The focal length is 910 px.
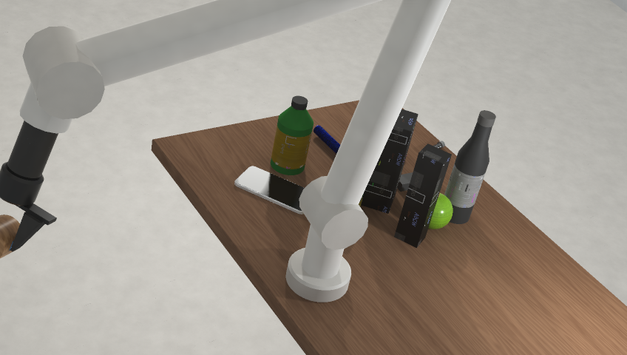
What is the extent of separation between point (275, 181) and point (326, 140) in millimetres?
183

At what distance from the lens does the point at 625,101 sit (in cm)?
424.0

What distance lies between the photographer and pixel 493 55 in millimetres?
4387

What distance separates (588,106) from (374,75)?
3.044 m

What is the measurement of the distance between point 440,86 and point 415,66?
2.777 m

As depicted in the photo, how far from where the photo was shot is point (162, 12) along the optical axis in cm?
415.6

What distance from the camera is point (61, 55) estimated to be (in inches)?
43.07

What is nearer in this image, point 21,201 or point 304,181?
point 21,201

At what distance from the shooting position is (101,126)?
3348mm

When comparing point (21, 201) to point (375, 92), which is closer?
point (21, 201)

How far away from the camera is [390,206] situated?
5.743 feet

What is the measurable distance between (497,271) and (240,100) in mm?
2148

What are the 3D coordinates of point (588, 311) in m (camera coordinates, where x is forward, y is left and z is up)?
(1.615, -0.485, -0.237)

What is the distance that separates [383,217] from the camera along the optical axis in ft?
5.681

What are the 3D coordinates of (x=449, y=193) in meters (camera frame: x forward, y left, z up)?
(1.732, -0.258, -0.030)

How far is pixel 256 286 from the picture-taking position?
1551 millimetres

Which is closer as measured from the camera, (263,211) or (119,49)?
(119,49)
